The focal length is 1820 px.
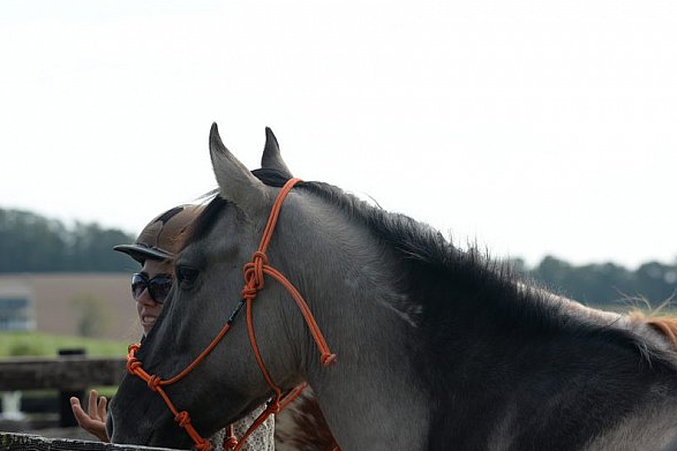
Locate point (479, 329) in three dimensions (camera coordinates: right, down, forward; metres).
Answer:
(0.45, 0.33, 5.84)

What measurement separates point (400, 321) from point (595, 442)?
1139mm

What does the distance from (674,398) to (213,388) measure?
200 cm

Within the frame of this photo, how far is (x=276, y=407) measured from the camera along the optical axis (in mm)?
6876

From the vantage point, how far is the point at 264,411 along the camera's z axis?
6.99 metres

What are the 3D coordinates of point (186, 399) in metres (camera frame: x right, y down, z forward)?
(-0.55, 0.63, 6.57)

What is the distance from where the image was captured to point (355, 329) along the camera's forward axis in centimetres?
614

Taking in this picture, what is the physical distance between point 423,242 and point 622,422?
1.35m

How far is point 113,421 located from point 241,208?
980 millimetres

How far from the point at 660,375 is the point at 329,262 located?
1471mm

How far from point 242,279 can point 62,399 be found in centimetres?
914

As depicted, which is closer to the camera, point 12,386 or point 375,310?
point 375,310

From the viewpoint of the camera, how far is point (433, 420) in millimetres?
5720

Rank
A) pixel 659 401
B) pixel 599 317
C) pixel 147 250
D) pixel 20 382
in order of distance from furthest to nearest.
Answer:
pixel 20 382 → pixel 147 250 → pixel 599 317 → pixel 659 401

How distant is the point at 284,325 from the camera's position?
6.34 metres

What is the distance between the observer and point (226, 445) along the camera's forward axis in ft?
24.1

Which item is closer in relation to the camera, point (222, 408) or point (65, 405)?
point (222, 408)

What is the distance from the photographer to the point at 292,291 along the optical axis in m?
6.28

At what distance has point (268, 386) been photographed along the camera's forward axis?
652cm

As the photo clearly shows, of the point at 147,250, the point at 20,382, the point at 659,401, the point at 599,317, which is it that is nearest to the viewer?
the point at 659,401

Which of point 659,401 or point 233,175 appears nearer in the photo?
point 659,401

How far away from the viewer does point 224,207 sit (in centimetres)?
666

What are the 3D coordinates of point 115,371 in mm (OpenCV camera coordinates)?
(-1811, 1192, 14769)
